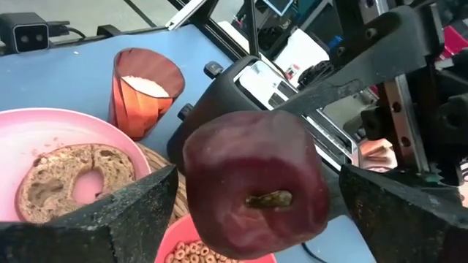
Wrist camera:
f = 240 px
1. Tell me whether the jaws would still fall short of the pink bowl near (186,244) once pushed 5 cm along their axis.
yes
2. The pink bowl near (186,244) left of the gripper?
yes
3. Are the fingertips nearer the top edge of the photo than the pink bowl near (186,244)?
yes
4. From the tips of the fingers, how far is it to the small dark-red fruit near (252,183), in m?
0.026 m
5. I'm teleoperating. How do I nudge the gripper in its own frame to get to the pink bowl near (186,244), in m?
0.068 m left, 0.164 m down and 0.117 m forward
